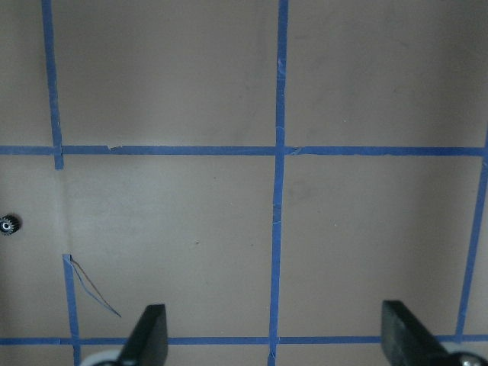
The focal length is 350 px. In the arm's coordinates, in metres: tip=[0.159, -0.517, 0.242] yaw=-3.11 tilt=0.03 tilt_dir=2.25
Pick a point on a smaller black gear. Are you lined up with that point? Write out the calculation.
Smaller black gear: pixel (9, 223)
Spot straight below the gripper: (252, 203)
Gap right in the picture ~ -0.277 m
Gap up in the picture ~ -0.014 m
Picture right, in the arm's axes = (cos(yaw), sin(yaw)) = (cos(-3.11), sin(-3.11)) = (-1.000, -0.032)
Picture up, in the arm's axes = (-sin(yaw), cos(yaw)) = (0.032, -1.000)
Move = gap right * picture right + gap up * picture up = -0.277 * (-1.000, -0.032) + (-0.014) * (0.032, -1.000) = (0.277, 0.023) m
Goal = tip + move = (0.159, -0.517) + (0.277, 0.023) = (0.436, -0.494) m
Distance to move = sqrt(0.277**2 + 0.023**2) = 0.278 m
Lined up (within 0.02 m)? 0.278 >= 0.02, so no
